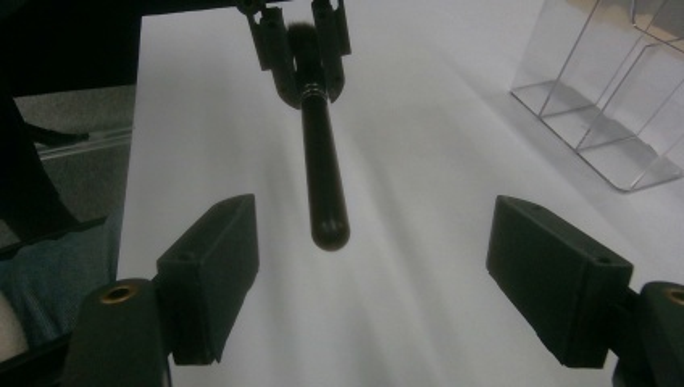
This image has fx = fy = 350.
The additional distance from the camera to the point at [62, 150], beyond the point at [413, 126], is 95.6 centimeters.
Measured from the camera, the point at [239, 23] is 38.5 centimeters away.
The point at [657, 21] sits 21.3 centimeters from the camera.
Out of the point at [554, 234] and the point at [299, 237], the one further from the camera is the point at [299, 237].
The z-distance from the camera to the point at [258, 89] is 30.6 centimeters.
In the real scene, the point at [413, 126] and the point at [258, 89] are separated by 13.8 centimeters, point to point.
